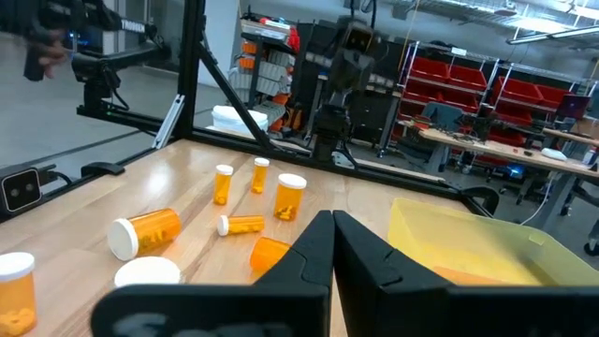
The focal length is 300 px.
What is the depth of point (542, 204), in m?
2.937
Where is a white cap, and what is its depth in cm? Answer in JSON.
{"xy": [151, 270], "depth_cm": 23.1}
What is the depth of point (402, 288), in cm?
5.5
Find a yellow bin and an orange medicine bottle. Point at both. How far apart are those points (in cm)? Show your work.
Yellow bin: at (481, 251), depth ≈ 50.0 cm
Orange medicine bottle: at (223, 168), depth ≈ 47.3 cm
Offset across the image ≈ 44.5 cm
Depth offset = 50.0 − 47.3 = 2.7 cm
Straight-line distance = √(offset across the image² + depth offset²) = √(44.5² + 2.7²) = 44.6 cm
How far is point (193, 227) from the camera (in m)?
0.412
